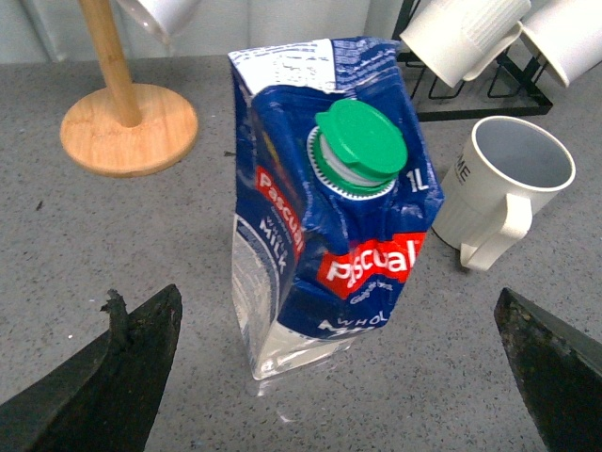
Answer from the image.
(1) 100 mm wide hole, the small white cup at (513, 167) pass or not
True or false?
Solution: True.
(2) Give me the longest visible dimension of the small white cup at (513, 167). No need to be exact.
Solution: 120 mm.
